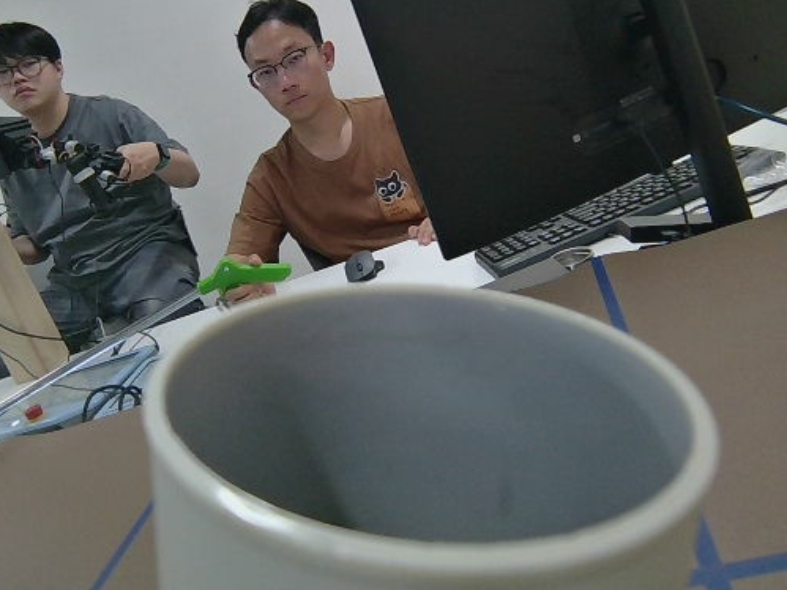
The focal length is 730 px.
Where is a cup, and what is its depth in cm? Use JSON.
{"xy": [428, 450], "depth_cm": 15.2}
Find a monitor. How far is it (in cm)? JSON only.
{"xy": [585, 56], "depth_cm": 76.9}
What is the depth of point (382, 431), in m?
0.153
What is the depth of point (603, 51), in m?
0.771
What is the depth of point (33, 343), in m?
1.614
